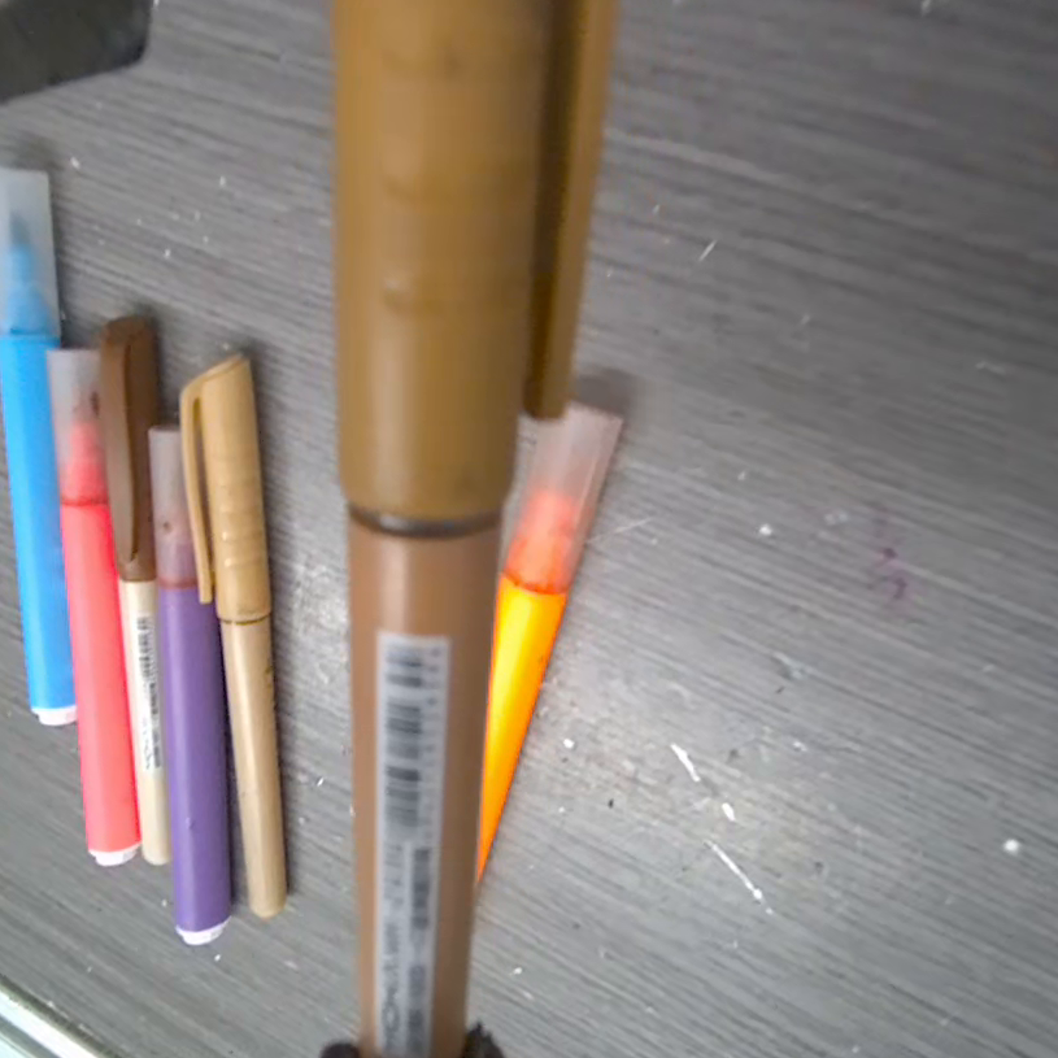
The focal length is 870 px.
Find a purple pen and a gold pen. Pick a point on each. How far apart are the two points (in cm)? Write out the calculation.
Purple pen: at (192, 635), depth: about 21.7 cm
Gold pen: at (218, 403), depth: about 19.7 cm
Difference across the image: about 5.1 cm
Depth difference = 21.7 - 19.7 = 2.0 cm
Straight-line distance = sqrt(difference across the image^2 + depth difference^2) = sqrt(5.1^2 + 2.0^2) = 5.5 cm
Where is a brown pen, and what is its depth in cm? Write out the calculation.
Position in the image: (131, 370)
Edges: (127, 318), (140, 837)
Size in pixels = sqrt((140 - 127)^2 + (837 - 318)^2) = 519 px
Physical size: about 13.1 cm
Depth = focal length * physical size / size in pixels = 870 * 13.1 / 519 = 22.0 cm
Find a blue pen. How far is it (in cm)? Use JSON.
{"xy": [18, 230], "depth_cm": 20.7}
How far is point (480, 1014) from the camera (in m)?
0.228
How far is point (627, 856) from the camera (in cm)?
20.1
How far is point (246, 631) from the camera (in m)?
0.212
